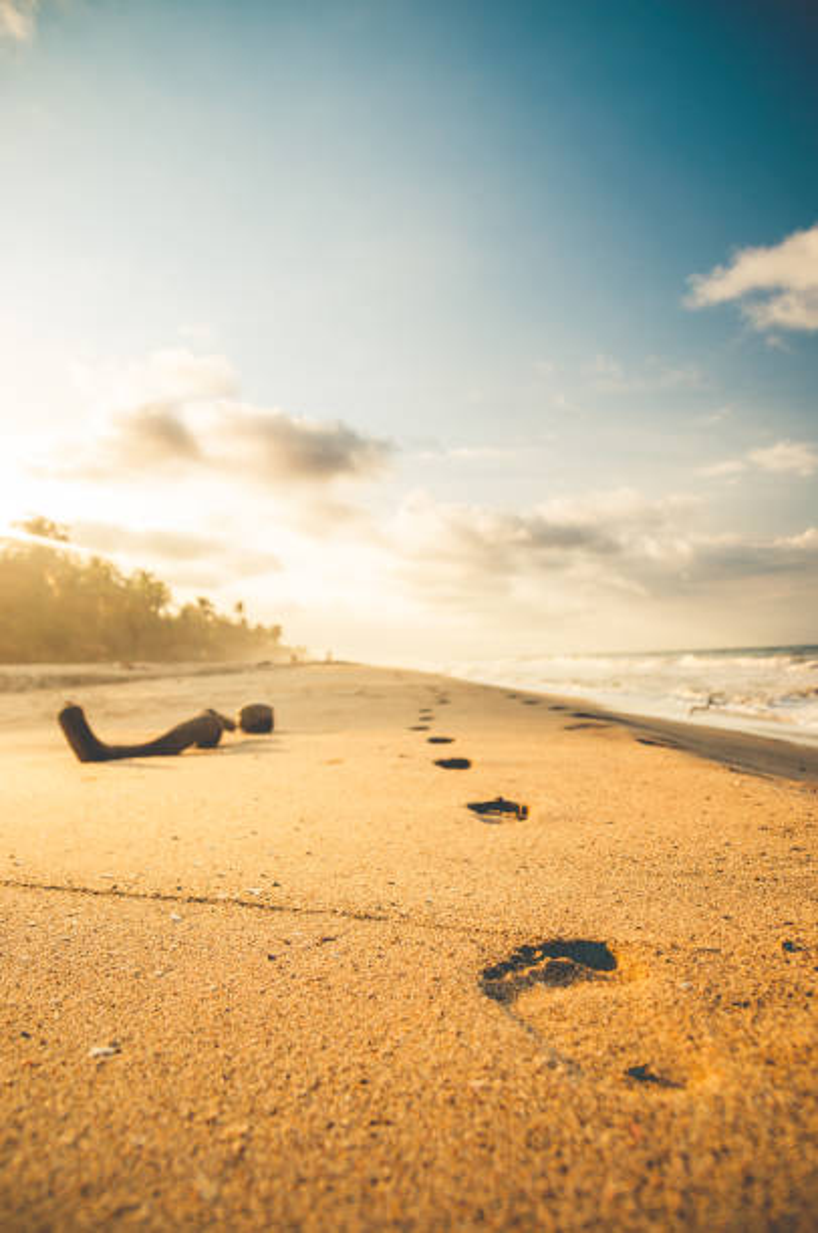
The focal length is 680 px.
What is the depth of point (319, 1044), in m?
0.466
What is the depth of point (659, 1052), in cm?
45.4
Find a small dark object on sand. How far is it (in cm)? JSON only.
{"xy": [154, 748], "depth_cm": 166.2}
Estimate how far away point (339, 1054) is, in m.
0.457
